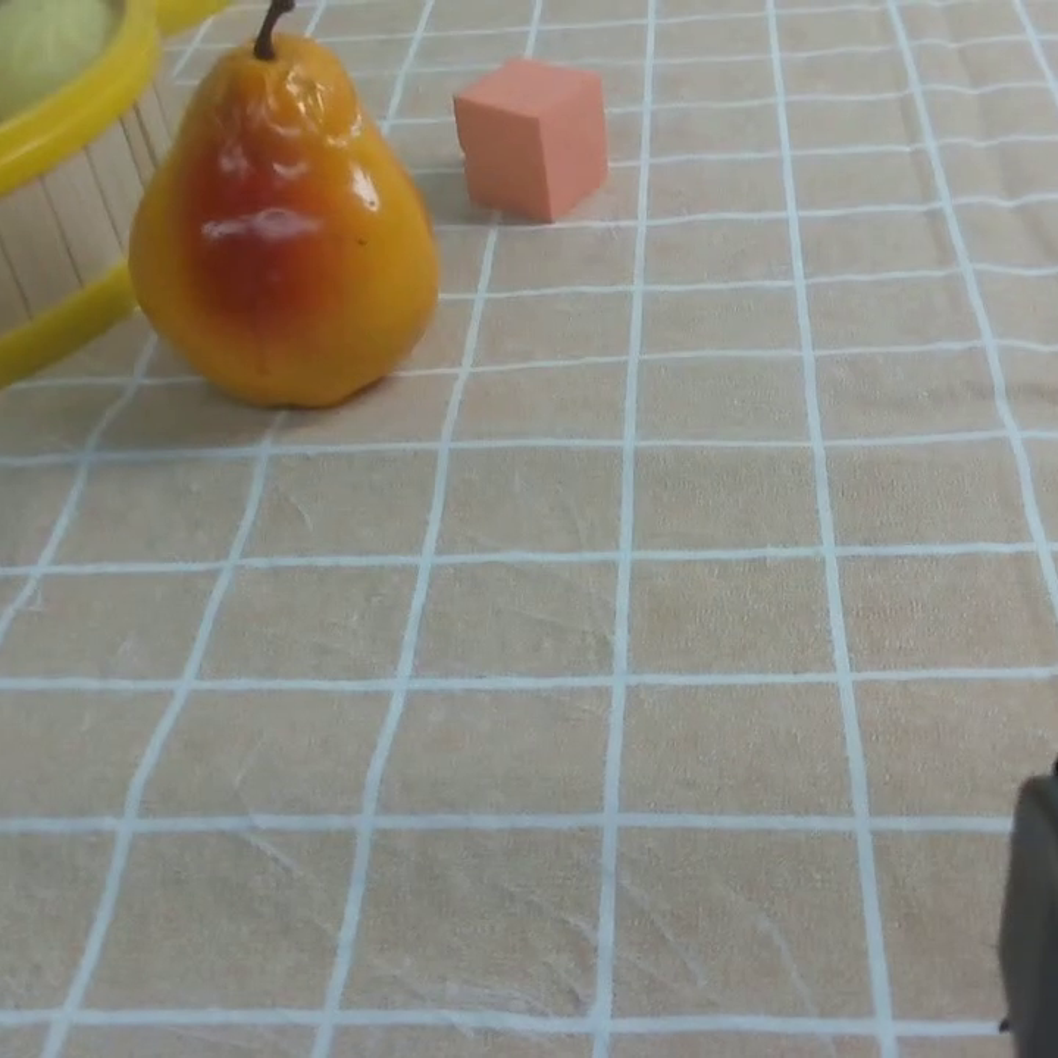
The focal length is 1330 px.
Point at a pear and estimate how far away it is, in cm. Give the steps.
Position in the image: (281, 237)
Opposite edges: (184, 115), (390, 373)
Size in pixels = sqrt((390 - 184)^2 + (373 - 115)^2) = 330 px
Physical size: about 8.0 cm
Distance = focal length * physical size / size in pixels = 1330 * 8.0 / 330 = 32.2 cm
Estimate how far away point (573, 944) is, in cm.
23.4
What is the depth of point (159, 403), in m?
0.372
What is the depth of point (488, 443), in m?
0.336
